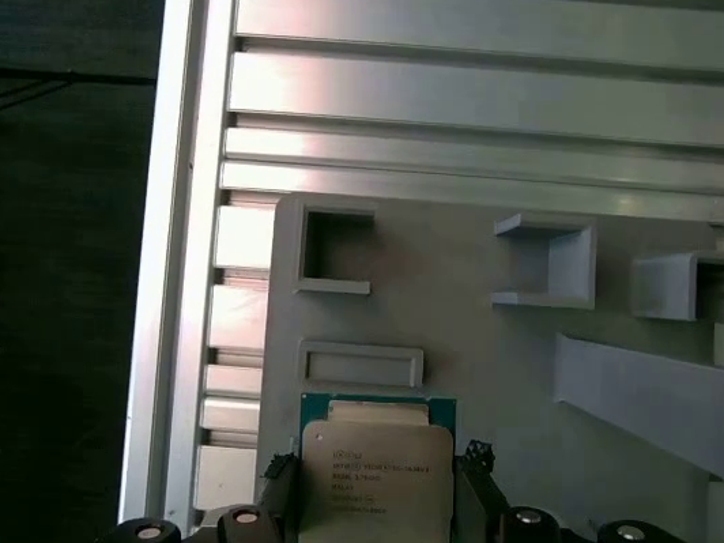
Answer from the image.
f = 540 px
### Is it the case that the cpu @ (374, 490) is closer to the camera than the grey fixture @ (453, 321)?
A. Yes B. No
A.

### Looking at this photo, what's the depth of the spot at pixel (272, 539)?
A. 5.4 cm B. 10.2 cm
B.

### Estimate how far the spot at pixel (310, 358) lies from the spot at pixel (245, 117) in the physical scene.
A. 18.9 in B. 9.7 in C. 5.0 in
C.

